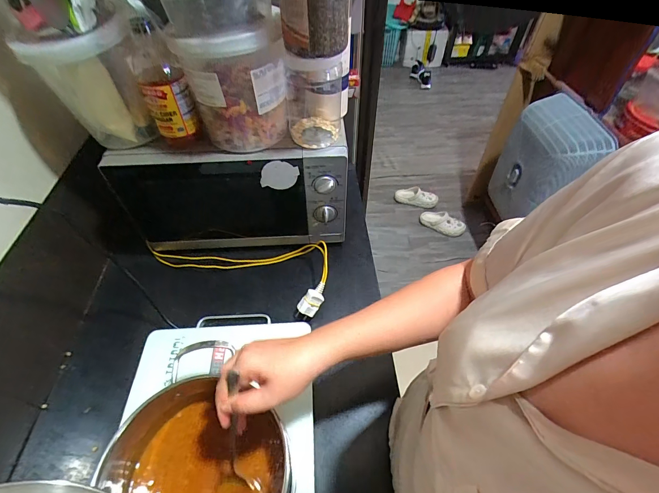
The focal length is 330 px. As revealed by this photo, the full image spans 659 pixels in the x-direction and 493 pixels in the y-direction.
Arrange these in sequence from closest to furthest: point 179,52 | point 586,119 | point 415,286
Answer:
point 415,286, point 179,52, point 586,119

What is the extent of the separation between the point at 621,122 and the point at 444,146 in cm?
120.9

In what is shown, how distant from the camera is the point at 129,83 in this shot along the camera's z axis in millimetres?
531

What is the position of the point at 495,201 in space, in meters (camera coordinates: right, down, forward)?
(0.712, -0.194, 1.405)

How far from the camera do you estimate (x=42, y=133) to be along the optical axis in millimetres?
596

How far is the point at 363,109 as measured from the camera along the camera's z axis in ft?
2.816

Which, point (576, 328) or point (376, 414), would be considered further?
point (376, 414)

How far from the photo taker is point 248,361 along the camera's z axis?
1.118 feet

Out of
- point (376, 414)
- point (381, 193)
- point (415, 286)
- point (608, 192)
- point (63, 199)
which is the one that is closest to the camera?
point (608, 192)

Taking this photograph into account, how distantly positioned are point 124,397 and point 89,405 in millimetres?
54

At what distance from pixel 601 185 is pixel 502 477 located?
0.205 m

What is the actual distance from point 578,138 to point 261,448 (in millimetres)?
1240

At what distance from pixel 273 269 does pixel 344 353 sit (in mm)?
396

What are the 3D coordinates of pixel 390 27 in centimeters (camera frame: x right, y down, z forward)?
(37.7, -135.9, 202.4)

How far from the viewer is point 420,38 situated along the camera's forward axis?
7.777 ft

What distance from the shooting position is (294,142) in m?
0.584

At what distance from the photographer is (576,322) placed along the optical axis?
0.198 m

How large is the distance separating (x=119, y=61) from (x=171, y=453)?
22.78 inches

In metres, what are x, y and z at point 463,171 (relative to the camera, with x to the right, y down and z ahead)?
(0.894, -0.504, 2.180)

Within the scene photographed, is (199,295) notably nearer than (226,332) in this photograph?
No

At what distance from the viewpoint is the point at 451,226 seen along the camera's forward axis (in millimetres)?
1712

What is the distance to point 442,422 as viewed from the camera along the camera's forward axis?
25.6 centimetres

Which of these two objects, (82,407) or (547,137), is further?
(547,137)
